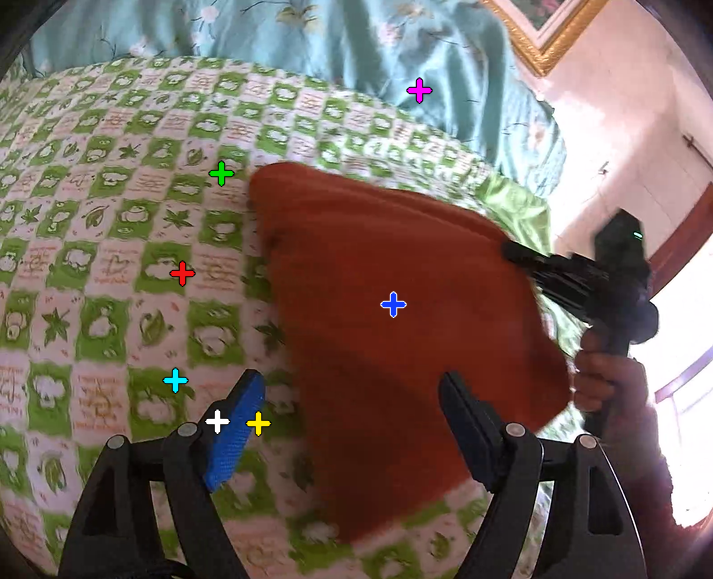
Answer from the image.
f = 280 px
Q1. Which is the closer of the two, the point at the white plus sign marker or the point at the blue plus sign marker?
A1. point at the white plus sign marker

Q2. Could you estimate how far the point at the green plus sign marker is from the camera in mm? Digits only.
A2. 241

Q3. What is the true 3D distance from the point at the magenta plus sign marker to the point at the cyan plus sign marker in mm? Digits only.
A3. 530

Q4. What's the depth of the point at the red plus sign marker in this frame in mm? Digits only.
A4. 167

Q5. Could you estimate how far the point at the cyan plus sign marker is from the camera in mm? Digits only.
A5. 131

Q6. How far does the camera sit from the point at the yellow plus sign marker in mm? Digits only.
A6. 142

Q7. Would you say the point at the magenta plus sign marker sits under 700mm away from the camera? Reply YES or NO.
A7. YES

